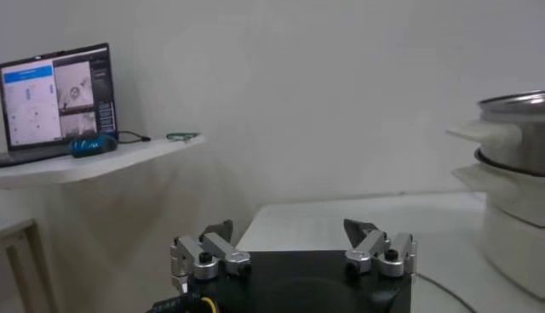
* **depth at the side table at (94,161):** 386 millimeters
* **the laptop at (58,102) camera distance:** 745 millimeters
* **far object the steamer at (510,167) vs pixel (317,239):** Pixel (317,239)
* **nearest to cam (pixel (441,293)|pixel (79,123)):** Pixel (441,293)
